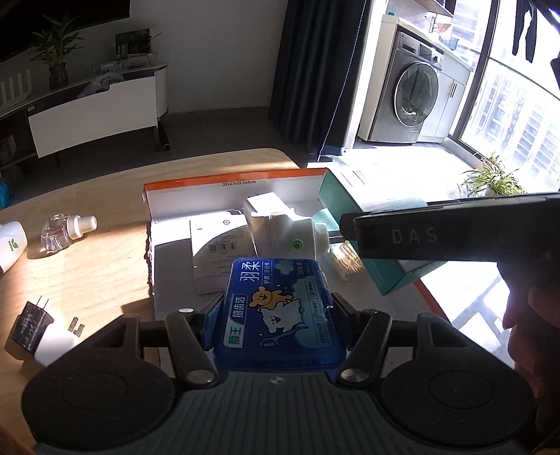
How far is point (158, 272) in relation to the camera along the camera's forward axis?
23.5cm

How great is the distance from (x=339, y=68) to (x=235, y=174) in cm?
100.5

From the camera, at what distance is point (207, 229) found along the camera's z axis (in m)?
0.25

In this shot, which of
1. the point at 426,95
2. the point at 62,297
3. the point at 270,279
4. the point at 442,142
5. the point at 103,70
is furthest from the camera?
the point at 442,142

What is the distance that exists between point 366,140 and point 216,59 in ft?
3.54

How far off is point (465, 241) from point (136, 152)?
1384mm

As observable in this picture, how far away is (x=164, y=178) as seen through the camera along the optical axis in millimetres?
350

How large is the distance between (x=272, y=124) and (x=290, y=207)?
4.474ft

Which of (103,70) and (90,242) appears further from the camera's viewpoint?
(103,70)

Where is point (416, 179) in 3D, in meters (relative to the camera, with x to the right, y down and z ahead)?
(0.821, -0.364, 1.386)

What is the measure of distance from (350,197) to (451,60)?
221.7 centimetres

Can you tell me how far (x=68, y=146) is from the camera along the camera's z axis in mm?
797

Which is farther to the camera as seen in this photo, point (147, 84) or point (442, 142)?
point (442, 142)

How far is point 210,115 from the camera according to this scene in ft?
4.79

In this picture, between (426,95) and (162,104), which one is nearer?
(162,104)

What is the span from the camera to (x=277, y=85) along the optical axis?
1375 millimetres

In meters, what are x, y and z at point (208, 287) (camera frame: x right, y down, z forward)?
(-0.062, 0.042, 0.220)

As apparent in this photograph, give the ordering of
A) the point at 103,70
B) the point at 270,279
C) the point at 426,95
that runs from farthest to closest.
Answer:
the point at 426,95, the point at 103,70, the point at 270,279

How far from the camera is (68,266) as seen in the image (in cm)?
21.9

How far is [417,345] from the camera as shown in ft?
0.23

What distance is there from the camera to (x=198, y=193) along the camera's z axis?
28.5 centimetres

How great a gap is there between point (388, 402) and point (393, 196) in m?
0.16

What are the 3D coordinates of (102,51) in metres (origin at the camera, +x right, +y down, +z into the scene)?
(-0.915, -0.974, 0.844)
